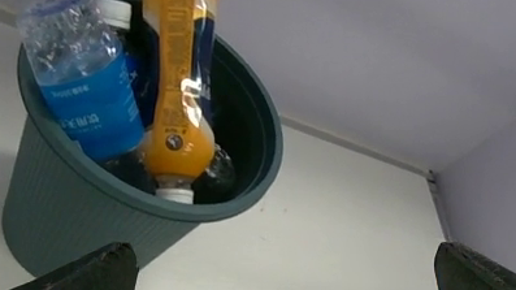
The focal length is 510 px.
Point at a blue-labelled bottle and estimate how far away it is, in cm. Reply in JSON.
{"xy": [86, 91], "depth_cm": 33.9}
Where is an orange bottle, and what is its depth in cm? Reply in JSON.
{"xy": [177, 59], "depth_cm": 40.7}
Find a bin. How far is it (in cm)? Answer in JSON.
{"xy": [81, 215], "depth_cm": 40.1}
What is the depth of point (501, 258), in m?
1.003
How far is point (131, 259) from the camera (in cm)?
14.9
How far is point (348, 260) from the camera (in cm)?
83.0
